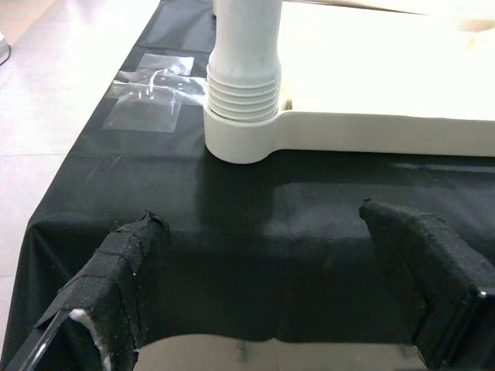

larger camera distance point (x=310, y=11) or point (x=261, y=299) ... point (x=310, y=11)
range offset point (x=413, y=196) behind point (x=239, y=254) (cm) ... 3.4
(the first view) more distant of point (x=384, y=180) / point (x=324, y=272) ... point (x=384, y=180)
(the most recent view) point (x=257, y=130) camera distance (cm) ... 23.9
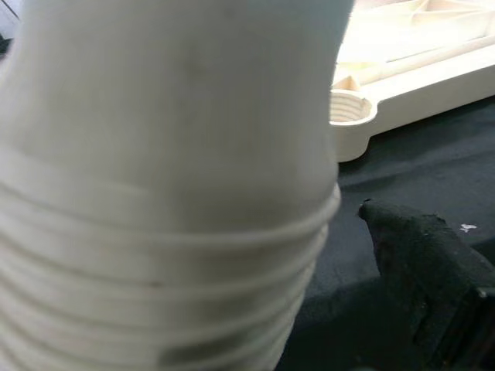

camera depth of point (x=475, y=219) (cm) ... 17.9
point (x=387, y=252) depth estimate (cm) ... 8.5
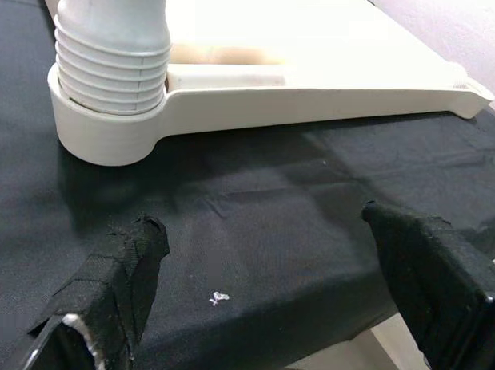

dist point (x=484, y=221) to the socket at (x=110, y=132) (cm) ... 33.9
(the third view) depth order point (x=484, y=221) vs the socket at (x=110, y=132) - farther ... point (x=484, y=221)
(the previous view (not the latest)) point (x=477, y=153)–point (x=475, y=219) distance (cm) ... 7.1
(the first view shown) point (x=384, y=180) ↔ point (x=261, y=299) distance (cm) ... 14.2
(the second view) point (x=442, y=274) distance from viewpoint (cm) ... 6.5
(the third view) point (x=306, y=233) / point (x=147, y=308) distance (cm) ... 16.3
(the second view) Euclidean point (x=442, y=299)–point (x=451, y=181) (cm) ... 16.9
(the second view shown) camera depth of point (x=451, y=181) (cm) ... 20.4
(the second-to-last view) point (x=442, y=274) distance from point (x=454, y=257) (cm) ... 0.4
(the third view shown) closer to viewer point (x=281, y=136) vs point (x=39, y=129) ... point (x=39, y=129)
